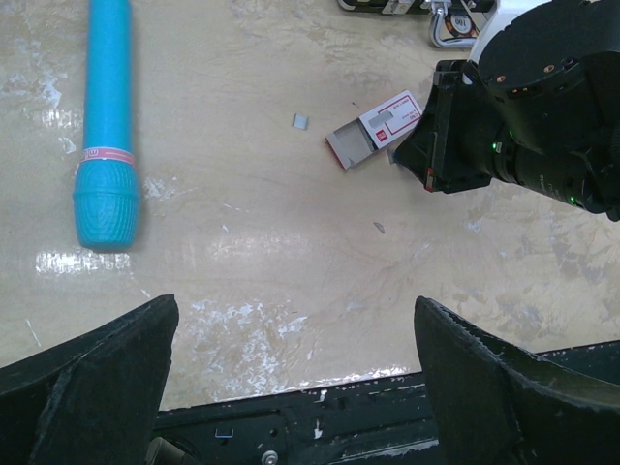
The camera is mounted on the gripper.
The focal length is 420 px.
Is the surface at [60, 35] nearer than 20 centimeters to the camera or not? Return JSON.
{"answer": false}
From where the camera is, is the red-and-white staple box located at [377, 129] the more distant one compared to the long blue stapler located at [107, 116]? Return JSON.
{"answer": true}
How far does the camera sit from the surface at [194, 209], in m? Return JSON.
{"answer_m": 0.352}
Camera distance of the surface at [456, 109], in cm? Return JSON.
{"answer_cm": 29.7}
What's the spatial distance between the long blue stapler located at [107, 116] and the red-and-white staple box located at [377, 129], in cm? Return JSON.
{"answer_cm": 23.3}
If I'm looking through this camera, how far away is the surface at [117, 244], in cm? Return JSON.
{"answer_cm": 29.9}
